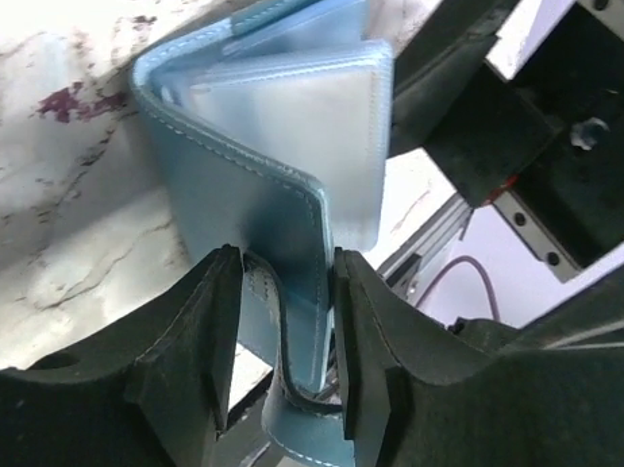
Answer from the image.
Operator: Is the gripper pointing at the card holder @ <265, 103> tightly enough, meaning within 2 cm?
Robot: no
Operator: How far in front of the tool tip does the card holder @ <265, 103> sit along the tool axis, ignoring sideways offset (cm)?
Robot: roughly 3.3 cm
